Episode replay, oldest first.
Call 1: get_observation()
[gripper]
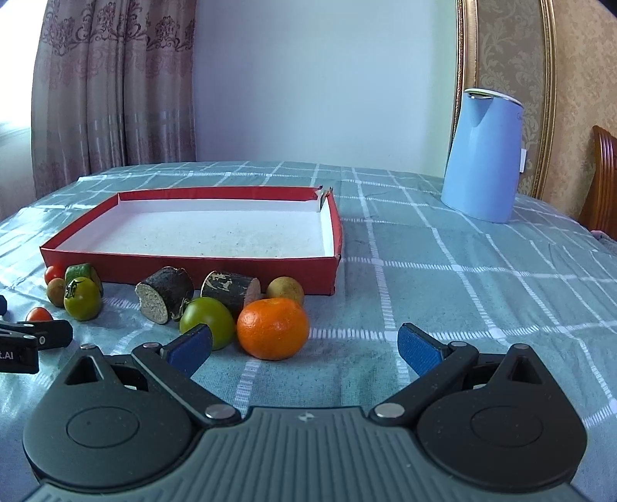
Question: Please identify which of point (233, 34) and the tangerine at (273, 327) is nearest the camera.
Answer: the tangerine at (273, 327)

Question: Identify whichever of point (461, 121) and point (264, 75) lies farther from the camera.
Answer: point (264, 75)

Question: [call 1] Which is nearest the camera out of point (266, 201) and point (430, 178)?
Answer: point (266, 201)

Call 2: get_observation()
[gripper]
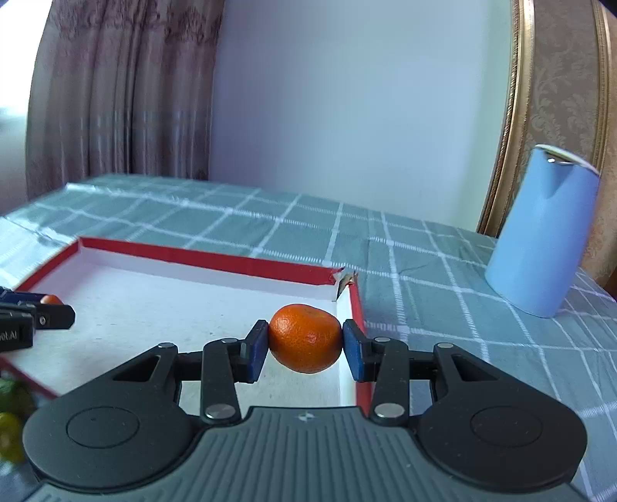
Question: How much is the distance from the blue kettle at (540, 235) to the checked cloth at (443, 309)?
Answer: ~0.181 m

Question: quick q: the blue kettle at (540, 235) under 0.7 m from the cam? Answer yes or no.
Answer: yes

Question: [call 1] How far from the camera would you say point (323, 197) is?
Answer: ~0.381 m

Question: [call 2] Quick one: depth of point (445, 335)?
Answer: ~0.260 m

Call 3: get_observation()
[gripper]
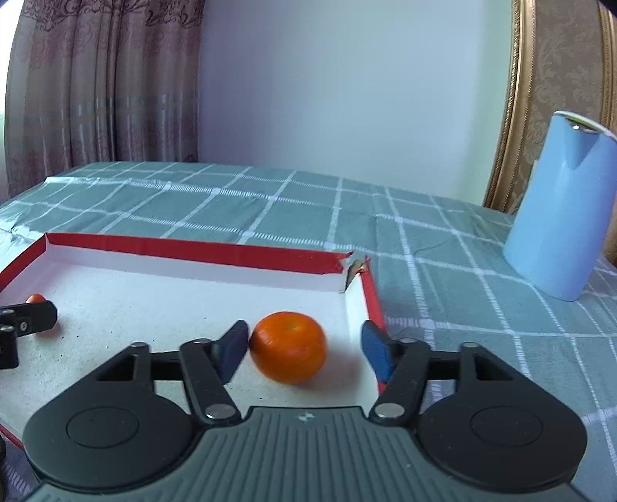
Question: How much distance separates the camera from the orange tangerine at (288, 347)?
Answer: ~0.148 m

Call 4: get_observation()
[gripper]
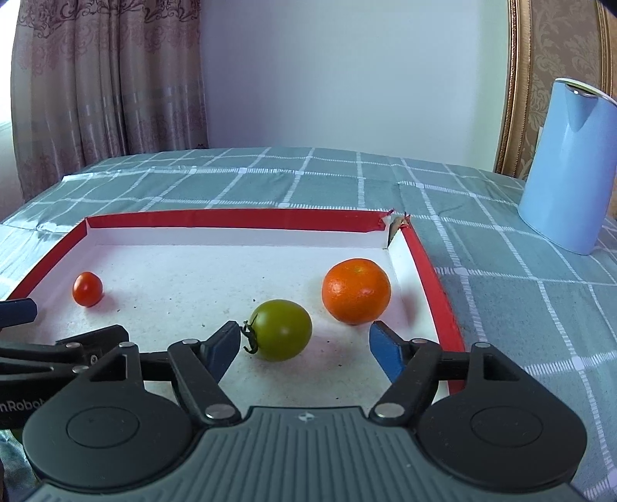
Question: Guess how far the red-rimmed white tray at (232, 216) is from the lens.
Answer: ~0.247 m

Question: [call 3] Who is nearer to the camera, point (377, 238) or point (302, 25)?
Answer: point (377, 238)

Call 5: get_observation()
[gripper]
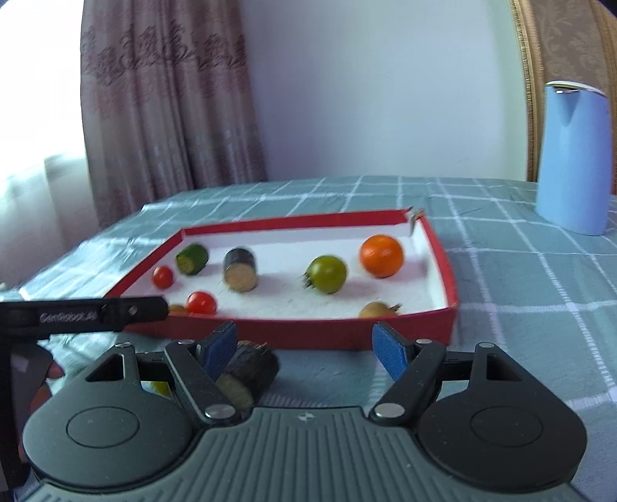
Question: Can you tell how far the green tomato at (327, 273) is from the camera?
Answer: ~0.247 m

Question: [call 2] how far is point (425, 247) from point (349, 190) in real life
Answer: ~0.675 m

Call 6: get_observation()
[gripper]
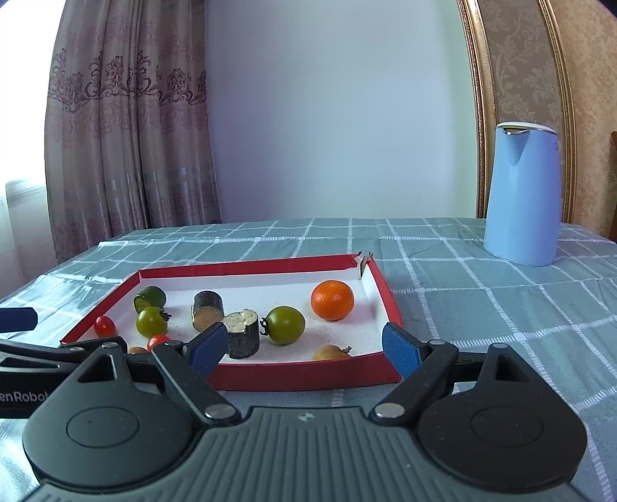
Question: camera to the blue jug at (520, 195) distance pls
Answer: ~0.356 m

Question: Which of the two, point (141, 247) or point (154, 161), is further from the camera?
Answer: point (154, 161)

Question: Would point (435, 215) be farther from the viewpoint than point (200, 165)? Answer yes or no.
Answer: no

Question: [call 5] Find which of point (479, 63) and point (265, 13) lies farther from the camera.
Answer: point (265, 13)

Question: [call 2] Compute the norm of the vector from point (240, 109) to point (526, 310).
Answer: ~1.249 m

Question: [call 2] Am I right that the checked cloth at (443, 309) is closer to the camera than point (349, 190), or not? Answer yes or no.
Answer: yes

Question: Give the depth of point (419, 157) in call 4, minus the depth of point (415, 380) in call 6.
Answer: 0.863 m

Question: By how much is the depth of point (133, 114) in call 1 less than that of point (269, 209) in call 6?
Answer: 0.414 m

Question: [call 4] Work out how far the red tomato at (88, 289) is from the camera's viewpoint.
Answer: ~0.174 m

